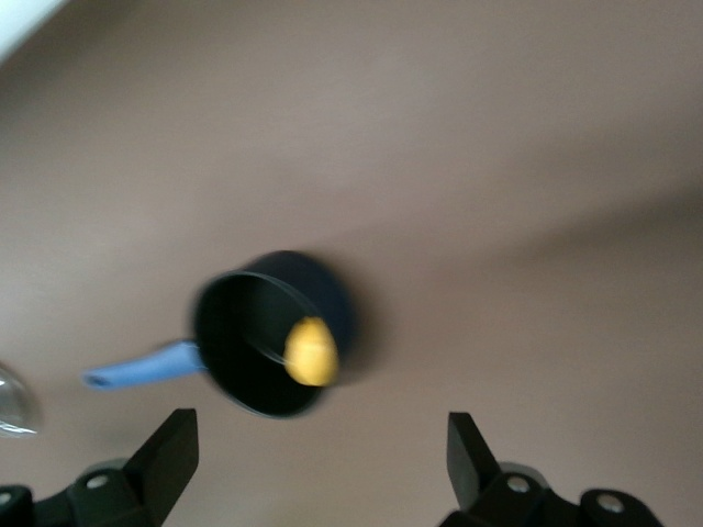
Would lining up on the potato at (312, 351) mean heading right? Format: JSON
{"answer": false}

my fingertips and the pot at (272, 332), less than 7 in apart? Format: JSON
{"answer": false}

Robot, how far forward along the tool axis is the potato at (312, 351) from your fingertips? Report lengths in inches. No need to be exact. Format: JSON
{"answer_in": 11}

